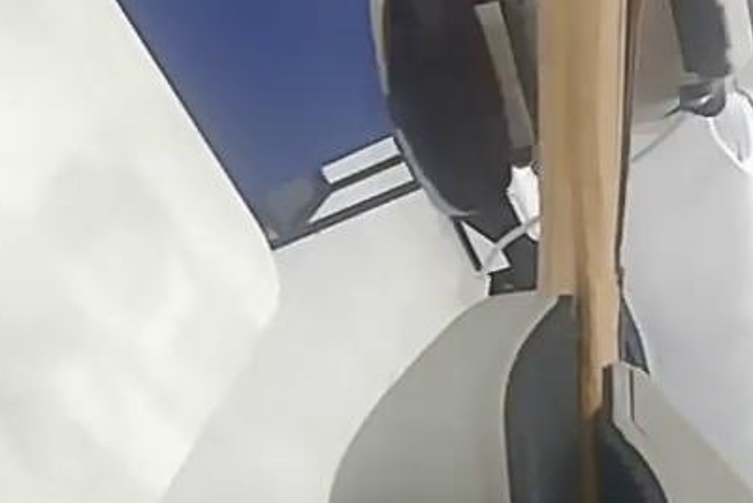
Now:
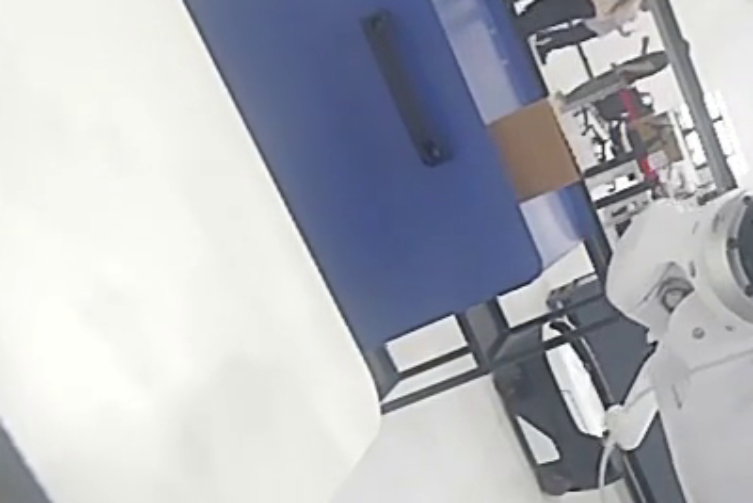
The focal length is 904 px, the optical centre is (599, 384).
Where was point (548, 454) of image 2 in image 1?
[496, 263]
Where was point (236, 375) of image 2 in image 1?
[62, 269]
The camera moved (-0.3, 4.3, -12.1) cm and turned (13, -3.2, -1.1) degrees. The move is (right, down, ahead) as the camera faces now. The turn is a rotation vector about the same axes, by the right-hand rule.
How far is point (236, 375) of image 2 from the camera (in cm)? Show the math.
In image 1: (62, 269)
Lens distortion: too large to triangulate
Estimated depth ≈ 54.9 cm
